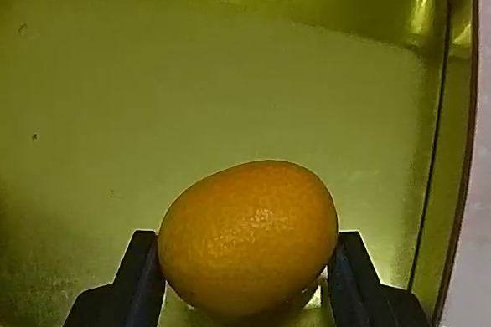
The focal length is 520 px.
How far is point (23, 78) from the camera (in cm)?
19.2
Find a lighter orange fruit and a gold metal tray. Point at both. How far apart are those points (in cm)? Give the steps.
Lighter orange fruit: at (250, 234), depth ≈ 10.0 cm
Gold metal tray: at (87, 31), depth ≈ 19.9 cm
Difference in the image plane ≈ 8.6 cm
Depth difference = 19.9 − 10.0 = 9.9 cm
Straight-line distance = √(difference in the image plane² + depth difference²) = √(8.6² + 9.9²) = 13.1 cm
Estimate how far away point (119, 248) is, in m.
0.16
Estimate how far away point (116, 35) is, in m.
0.20
